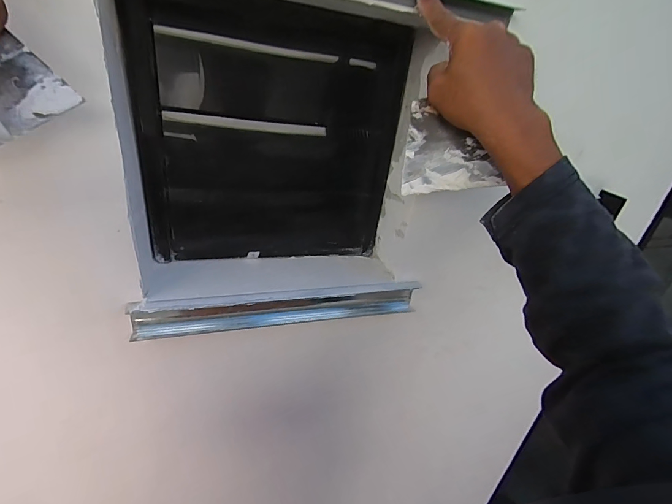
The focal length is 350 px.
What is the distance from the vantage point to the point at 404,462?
72.1cm

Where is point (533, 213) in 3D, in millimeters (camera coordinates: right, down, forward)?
(170, -34, 300)

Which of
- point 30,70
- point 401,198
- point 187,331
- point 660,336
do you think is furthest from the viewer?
point 401,198

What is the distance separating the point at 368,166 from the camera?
54.2 centimetres

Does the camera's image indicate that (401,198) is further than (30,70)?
Yes

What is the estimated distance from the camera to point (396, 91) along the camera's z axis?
1.610 feet

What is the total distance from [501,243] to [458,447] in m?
0.517

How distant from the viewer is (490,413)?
0.628m

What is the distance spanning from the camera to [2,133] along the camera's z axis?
0.248m

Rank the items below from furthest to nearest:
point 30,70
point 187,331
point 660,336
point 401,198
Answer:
1. point 401,198
2. point 187,331
3. point 660,336
4. point 30,70

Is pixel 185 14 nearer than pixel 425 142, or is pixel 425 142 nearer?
pixel 425 142

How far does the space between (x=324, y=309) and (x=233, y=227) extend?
18.9 cm

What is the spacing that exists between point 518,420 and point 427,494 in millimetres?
260

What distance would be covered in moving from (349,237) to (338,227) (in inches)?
0.97

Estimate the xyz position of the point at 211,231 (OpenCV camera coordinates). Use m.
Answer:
(-0.189, -0.031, 0.527)

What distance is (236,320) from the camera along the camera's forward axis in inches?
18.55

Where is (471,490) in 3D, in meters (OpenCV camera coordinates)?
(0.255, 0.447, 0.652)

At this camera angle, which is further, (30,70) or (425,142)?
(425,142)

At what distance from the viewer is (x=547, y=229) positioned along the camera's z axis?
29.5 centimetres

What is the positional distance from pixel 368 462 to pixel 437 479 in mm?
141

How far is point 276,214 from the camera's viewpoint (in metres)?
0.558

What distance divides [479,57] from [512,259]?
183 millimetres

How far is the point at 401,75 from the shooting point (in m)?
0.475
